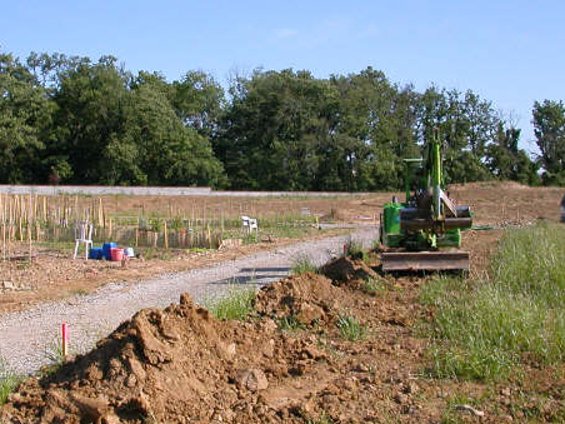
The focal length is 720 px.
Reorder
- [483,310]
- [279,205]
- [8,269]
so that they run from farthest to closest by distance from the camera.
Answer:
1. [279,205]
2. [8,269]
3. [483,310]

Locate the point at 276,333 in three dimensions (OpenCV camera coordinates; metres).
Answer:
(-0.07, 1.44, 8.51)

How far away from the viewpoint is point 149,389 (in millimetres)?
6105

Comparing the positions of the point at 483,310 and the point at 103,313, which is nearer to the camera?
the point at 483,310

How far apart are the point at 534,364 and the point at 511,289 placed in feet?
12.1

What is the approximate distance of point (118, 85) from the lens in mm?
63938

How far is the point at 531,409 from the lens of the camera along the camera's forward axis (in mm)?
6261

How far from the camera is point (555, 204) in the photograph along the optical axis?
48.2 metres

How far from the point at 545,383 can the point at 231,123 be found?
6871 centimetres

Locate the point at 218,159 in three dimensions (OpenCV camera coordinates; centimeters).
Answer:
(-640, -522, 7084)

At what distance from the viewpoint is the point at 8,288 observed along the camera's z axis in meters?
13.7

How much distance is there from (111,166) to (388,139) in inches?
1082

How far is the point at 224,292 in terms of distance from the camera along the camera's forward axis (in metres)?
12.9

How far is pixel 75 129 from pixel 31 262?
164ft

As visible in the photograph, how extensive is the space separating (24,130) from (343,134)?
95.8 feet

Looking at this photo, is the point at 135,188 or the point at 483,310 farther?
the point at 135,188

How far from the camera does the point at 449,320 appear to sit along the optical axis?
8724 millimetres

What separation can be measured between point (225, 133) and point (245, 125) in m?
2.88

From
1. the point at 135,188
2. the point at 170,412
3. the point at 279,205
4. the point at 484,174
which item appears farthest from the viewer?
the point at 484,174

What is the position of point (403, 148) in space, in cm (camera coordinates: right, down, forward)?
(1245, -660, 7449)

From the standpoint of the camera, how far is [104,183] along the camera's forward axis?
64095mm

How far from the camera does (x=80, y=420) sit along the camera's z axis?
18.9ft

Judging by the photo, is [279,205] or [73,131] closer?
[279,205]
